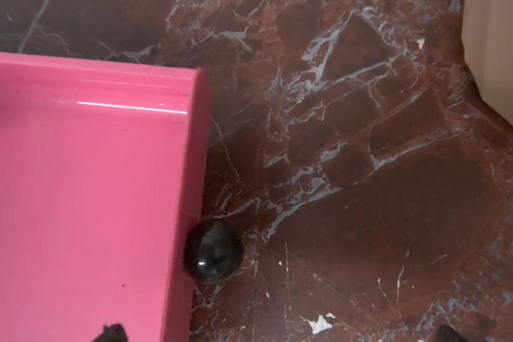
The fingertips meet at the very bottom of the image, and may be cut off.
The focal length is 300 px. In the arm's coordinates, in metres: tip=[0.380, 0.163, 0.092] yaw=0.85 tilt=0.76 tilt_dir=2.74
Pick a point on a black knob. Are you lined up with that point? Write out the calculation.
Black knob: at (213, 251)
Going straight down, the gripper lands at: (319, 298)
Gap right in the image ≈ -0.042 m
Gap up in the image ≈ 0.024 m
Image right, in the arm's axes = (cos(yaw), sin(yaw)) = (cos(0.85), sin(0.85)) = (0.660, 0.751)
Image up, in the arm's axes = (-sin(yaw), cos(yaw)) = (-0.751, 0.660)
Move = gap right × image right + gap up × image up = -0.042 × (0.660, 0.751) + 0.024 × (-0.751, 0.660) = (-0.046, -0.016) m
Goal = tip + move = (0.380, 0.163) + (-0.046, -0.016) = (0.334, 0.147) m
Distance to move = √((-0.046)² + (-0.016)²) = 0.049 m
Lined up (within 0.02 m)? 0.049 ≥ 0.02, so no
